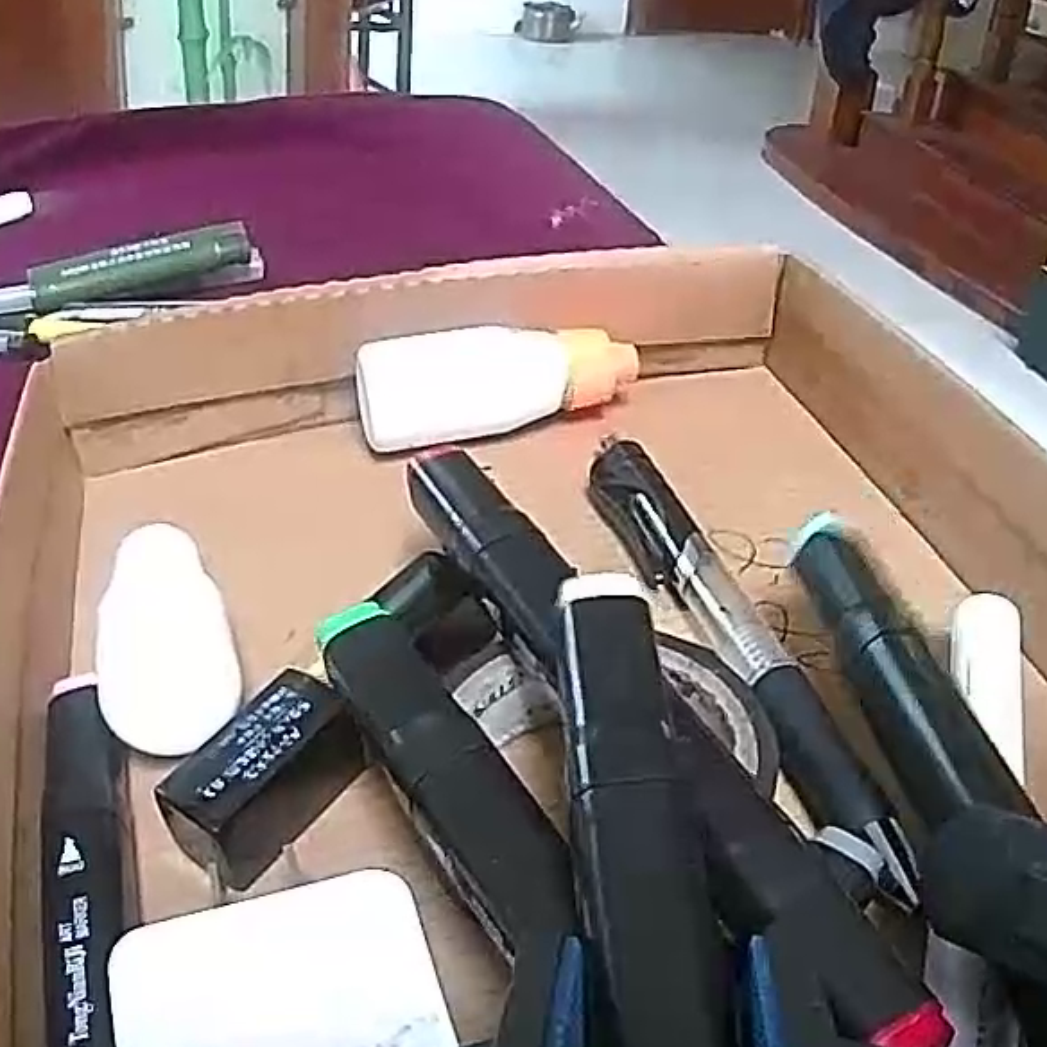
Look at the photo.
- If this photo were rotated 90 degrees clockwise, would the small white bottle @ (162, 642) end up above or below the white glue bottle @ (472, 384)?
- above
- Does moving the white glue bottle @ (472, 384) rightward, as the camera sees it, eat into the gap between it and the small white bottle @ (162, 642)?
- no
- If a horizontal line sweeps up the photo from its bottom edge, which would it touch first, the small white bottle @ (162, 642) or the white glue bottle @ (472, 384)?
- the small white bottle
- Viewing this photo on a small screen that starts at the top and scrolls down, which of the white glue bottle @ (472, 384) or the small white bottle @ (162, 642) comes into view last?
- the small white bottle
